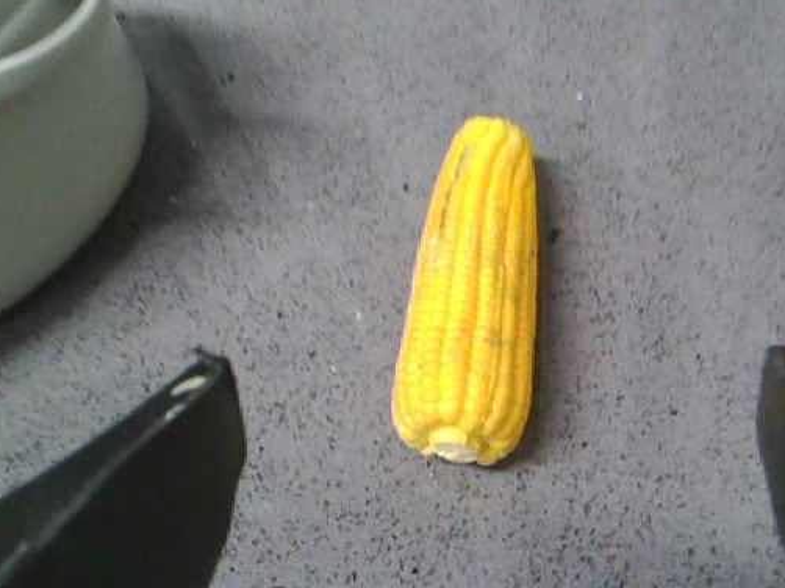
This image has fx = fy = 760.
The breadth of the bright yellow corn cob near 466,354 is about 48 millimetres.
